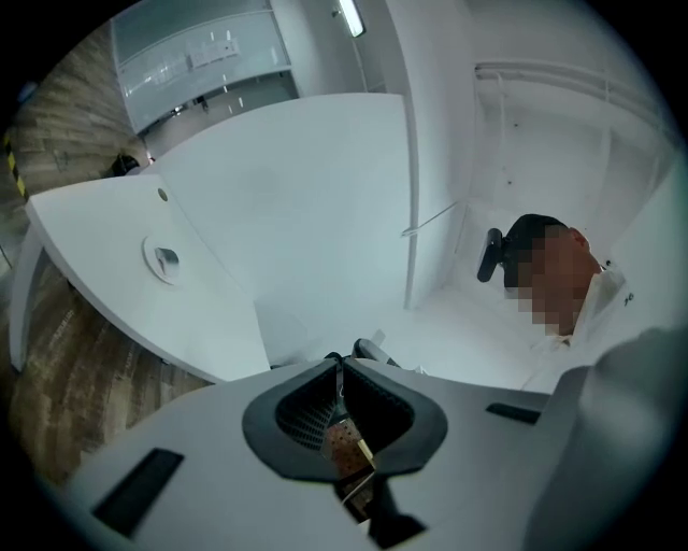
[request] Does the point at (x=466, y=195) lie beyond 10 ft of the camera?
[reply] No.
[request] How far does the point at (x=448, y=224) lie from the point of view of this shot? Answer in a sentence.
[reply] I'd say 5.6 ft.
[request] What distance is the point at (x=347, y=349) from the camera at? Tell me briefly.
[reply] 6.8 ft.
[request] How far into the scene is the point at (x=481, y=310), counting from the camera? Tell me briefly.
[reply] 7.0 ft, roughly.
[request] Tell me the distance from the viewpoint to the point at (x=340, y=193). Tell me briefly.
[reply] Somewhere near 3.1 ft.
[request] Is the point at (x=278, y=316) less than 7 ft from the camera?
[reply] Yes.
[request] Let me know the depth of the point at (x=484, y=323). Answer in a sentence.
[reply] That's 6.5 ft.
